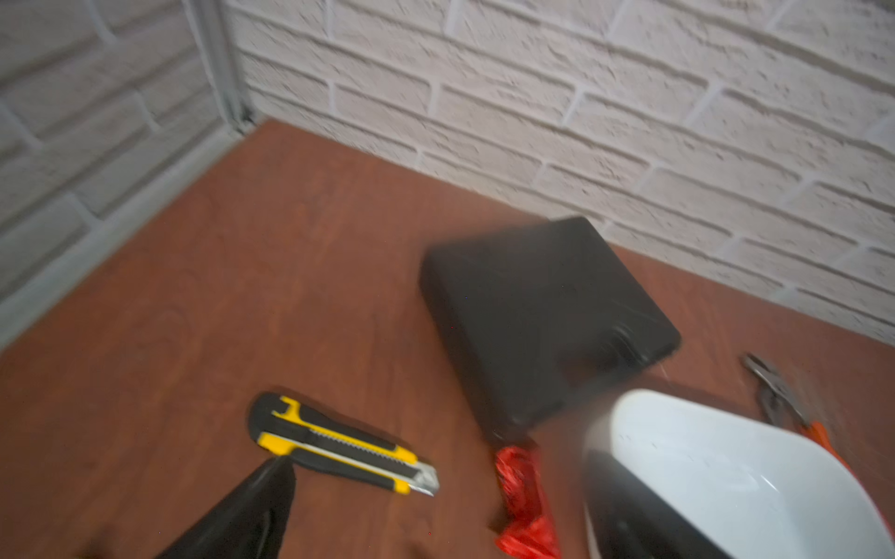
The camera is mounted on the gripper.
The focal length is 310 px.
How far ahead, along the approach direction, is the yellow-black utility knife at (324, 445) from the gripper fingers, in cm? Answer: About 11 centimeters.
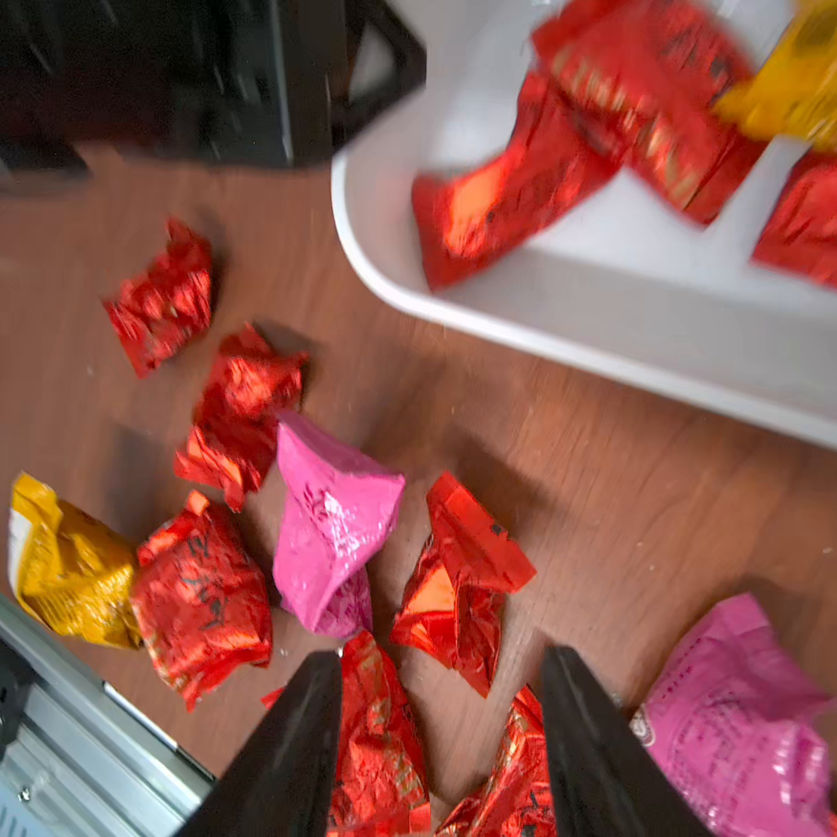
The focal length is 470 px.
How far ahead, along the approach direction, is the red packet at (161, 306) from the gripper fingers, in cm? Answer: About 19 centimeters.
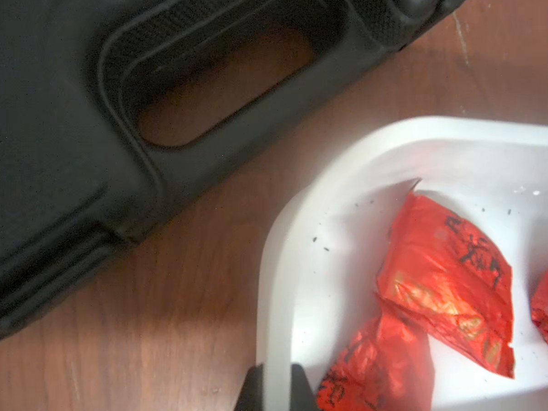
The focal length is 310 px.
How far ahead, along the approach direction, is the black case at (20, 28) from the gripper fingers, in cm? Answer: About 2 centimeters.
